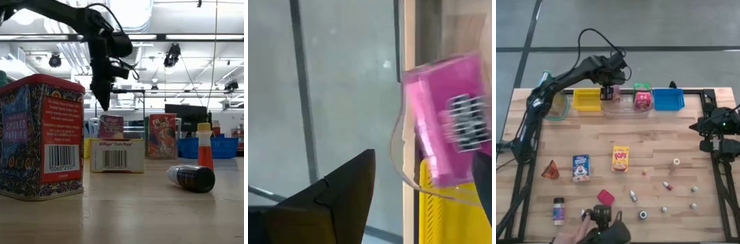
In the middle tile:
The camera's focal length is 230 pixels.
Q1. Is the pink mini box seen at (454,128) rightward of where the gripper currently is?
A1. yes

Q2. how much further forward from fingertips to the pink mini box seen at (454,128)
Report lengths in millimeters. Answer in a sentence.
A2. In the gripper's forward direction, the gap from the tips to the pink mini box seen at (454,128) measures 19 millimeters.

